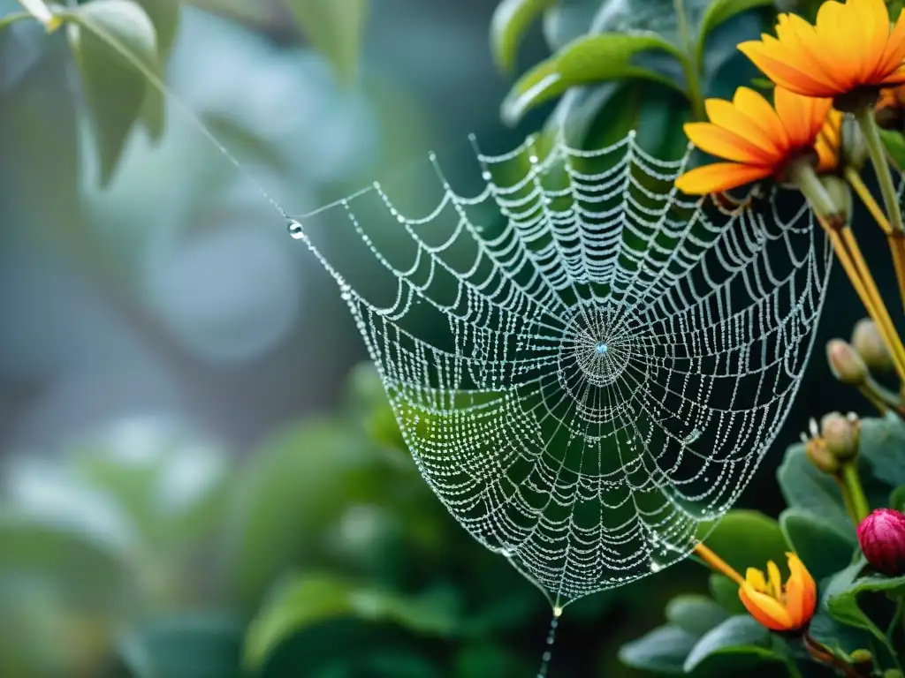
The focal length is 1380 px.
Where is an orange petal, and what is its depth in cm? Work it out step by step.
Location: (719, 177)
Edge pixels: (676, 184), (771, 169)
Apparent span = √((771 − 676)² + (184 − 169)²) = 96 px
Real span ≈ 3.6 cm
Depth = focal length × real span / apparent span = 1380 × 3.6 / 96 = 51.8 cm
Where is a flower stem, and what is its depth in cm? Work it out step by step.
Location: (855, 492)
Edge pixels: (847, 462), (862, 520)
Apparent span = √((862 − 847)² + (520 − 462)²) = 60 px
Real span ≈ 2.2 cm
Depth = focal length × real span / apparent span = 1380 × 2.2 / 60 = 50.6 cm
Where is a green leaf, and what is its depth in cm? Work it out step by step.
Location: (339, 604)
Edge pixels: (253, 620), (450, 604)
Apparent span = √((450 − 253)² + (620 − 604)²) = 198 px
Real span ≈ 9.6 cm
Depth = focal length × real span / apparent span = 1380 × 9.6 / 198 = 66.9 cm
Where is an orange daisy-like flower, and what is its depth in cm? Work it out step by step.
Location: (759, 139)
Edge pixels: (676, 181), (840, 116)
Apparent span = √((840 − 676)² + (181 − 116)²) = 176 px
Real span ≈ 6.5 cm
Depth = focal length × real span / apparent span = 1380 × 6.5 / 176 = 51.0 cm
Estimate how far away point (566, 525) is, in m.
0.629
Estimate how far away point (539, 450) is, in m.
0.635
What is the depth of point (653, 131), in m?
0.589
